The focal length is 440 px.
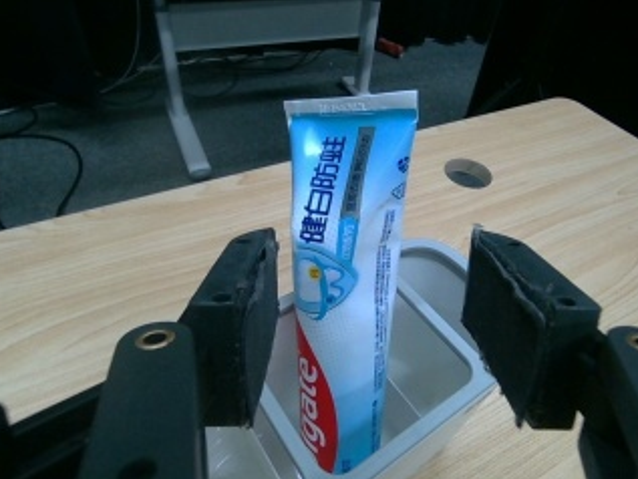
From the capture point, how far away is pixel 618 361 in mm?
60

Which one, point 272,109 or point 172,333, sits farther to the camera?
point 272,109

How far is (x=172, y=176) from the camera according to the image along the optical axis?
1380mm

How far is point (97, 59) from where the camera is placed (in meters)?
1.631

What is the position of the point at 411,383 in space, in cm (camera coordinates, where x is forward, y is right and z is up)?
(22.4, 4.8, -7.4)

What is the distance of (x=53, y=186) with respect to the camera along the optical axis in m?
1.313

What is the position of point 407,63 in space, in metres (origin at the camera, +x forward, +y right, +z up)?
(2.091, 0.428, 0.850)

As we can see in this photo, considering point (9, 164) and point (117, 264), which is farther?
point (9, 164)

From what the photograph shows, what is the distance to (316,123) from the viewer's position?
0.563ft

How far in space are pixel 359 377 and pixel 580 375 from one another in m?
0.122

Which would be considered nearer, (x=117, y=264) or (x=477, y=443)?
(x=477, y=443)

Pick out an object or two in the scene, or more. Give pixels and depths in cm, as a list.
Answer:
- small pale grey tub (437, 331): 18.4 cm

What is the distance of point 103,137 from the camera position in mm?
1496

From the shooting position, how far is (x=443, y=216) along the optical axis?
1.300 ft

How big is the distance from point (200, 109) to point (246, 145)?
11.42 inches

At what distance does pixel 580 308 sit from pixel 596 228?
1.301 feet

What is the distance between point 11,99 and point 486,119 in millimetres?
1729

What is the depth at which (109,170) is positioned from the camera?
4.525 ft
